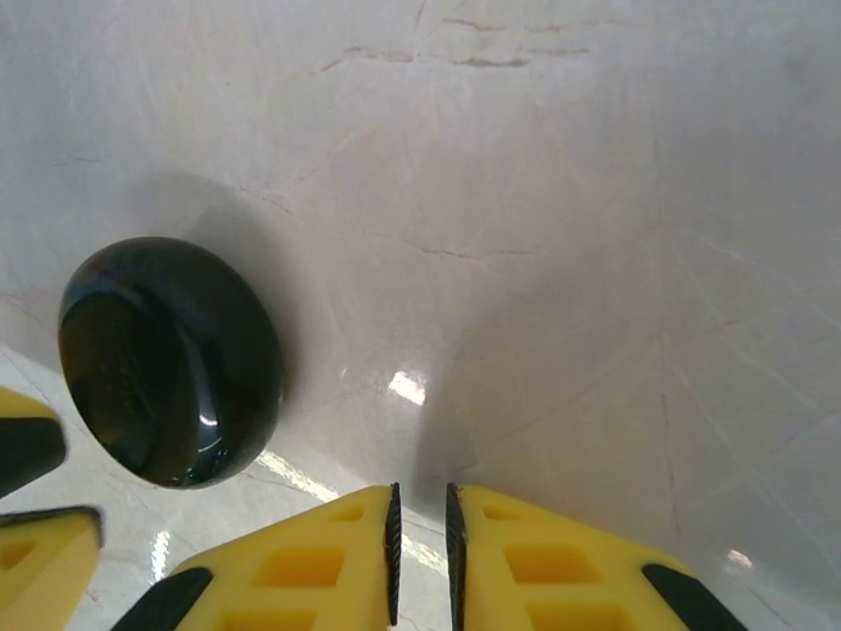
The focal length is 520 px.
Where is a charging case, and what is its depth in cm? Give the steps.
Location: (164, 362)
Edges: (104, 247), (238, 471)
Apparent size = sqrt((238 - 104)^2 + (471 - 247)^2) = 261 px
Physical size: about 4.7 cm
Depth = focal length * physical size / apparent size = 520 * 4.7 / 261 = 9.4 cm
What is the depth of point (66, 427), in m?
0.146
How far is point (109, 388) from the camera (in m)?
0.094
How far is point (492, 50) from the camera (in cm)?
6.9
